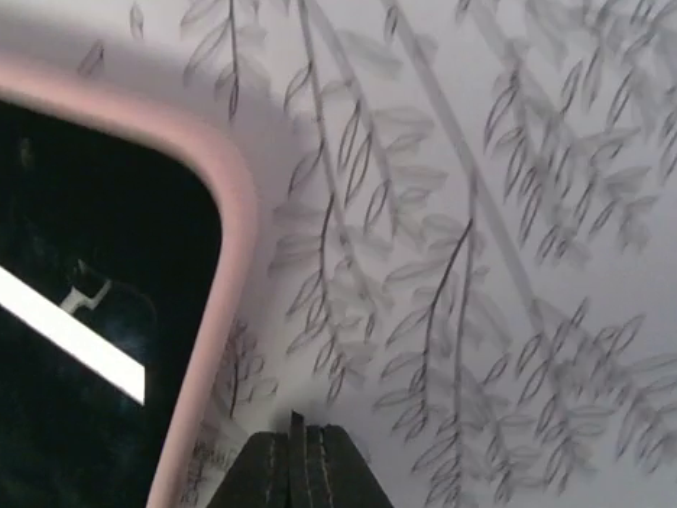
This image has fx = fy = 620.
- estimated depth of the spot at pixel x=423, y=311 (centimeters): 9.1
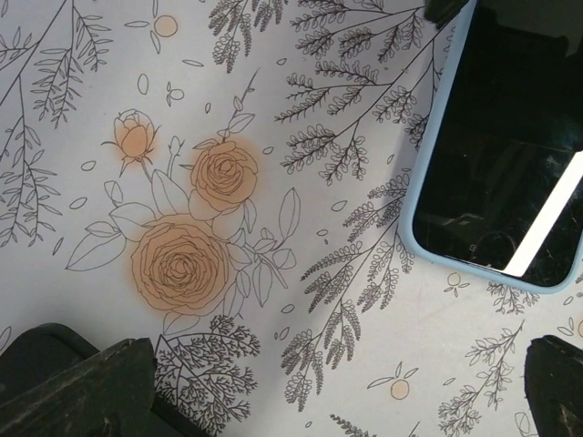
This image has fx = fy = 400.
- estimated depth of the spot at pixel x=4, y=45 (centimeters): 16.8
